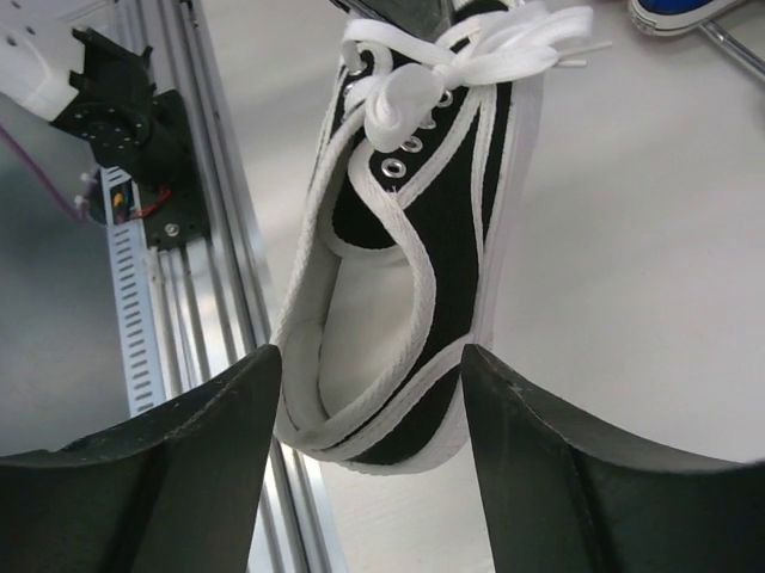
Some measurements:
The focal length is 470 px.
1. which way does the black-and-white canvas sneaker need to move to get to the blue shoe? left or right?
right
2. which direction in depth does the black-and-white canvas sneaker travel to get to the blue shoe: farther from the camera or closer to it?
farther
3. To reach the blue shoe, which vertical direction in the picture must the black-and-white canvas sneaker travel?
up
